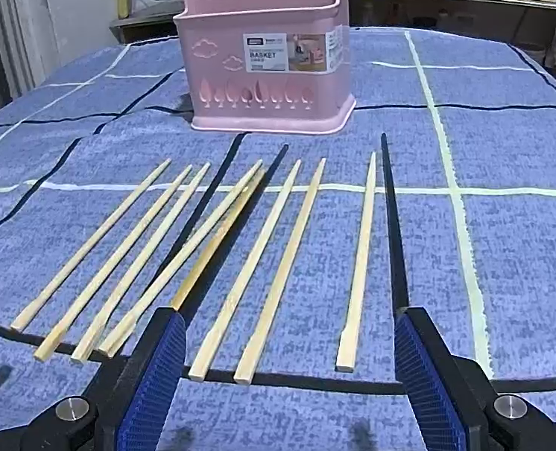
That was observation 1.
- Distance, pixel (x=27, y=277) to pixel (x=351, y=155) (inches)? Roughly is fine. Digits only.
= 10
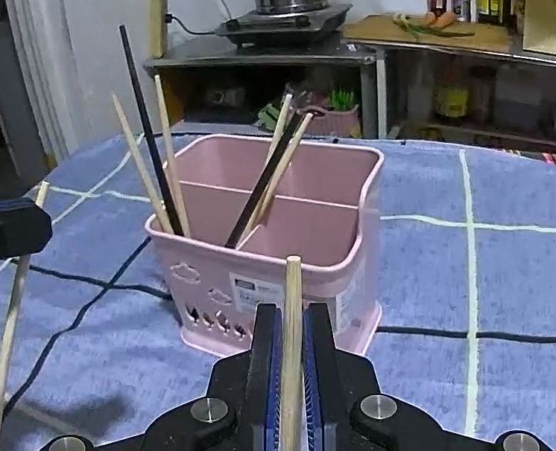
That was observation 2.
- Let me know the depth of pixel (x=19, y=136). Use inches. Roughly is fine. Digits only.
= 72
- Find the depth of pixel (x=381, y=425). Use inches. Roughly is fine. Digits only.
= 3
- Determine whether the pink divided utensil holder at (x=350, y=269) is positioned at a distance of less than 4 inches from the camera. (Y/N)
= N
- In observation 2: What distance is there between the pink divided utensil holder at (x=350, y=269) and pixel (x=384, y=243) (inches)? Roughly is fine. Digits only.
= 7
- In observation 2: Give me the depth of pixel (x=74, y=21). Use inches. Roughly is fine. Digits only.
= 43
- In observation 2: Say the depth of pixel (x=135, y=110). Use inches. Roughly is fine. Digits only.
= 55
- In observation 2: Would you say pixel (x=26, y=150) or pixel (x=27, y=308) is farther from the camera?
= pixel (x=26, y=150)
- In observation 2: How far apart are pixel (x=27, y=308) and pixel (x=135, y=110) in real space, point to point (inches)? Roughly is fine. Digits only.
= 43
